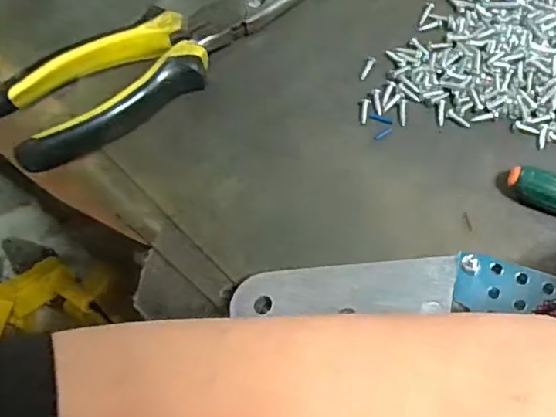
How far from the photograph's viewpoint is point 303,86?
0.30 m

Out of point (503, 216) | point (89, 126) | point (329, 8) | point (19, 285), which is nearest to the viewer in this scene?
point (503, 216)

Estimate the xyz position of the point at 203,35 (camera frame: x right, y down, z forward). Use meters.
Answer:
(-0.037, -0.092, 0.310)

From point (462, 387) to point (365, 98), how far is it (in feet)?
0.61

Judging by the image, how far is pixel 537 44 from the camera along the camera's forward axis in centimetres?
27.6

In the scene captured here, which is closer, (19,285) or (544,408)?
(544,408)

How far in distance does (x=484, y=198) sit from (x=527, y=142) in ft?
0.13

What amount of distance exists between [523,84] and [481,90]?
21 millimetres

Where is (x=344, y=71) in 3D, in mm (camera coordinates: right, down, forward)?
(37, -74, 300)

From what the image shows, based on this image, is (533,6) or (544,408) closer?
(544,408)

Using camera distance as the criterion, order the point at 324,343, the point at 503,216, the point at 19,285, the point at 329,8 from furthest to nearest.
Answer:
1. the point at 19,285
2. the point at 329,8
3. the point at 503,216
4. the point at 324,343

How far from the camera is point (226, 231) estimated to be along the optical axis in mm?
274

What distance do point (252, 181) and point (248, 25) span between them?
0.299 feet

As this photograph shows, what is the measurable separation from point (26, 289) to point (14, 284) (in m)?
0.02

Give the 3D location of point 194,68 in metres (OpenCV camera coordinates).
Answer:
(-0.040, -0.071, 0.297)

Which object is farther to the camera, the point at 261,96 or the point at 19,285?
the point at 19,285

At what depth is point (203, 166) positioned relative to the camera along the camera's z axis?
0.29 m

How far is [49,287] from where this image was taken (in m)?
1.02

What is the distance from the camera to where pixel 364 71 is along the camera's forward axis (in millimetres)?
299

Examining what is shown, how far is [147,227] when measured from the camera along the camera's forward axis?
11.29 inches

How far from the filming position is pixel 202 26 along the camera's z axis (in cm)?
31.1

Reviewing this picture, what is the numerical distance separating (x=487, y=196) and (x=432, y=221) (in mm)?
30

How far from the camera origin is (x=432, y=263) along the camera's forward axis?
22.8 cm
